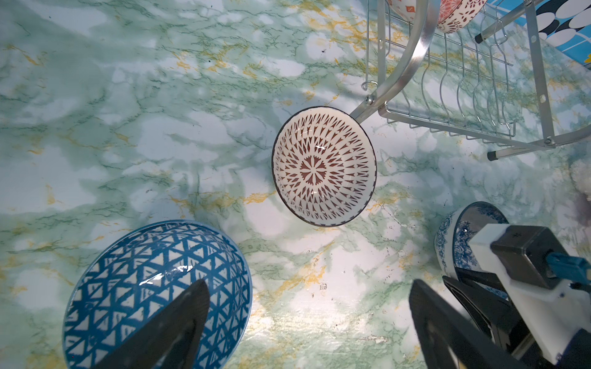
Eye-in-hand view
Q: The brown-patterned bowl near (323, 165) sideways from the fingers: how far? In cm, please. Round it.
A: right by 2 cm
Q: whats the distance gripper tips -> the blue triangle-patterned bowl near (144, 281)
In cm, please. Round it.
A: 17 cm
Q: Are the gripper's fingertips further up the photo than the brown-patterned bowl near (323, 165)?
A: no
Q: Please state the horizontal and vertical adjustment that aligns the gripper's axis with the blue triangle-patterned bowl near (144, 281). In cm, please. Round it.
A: left by 14 cm, then down by 7 cm
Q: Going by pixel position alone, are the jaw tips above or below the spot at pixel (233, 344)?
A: above
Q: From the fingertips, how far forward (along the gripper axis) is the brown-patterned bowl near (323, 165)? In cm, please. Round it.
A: 17 cm
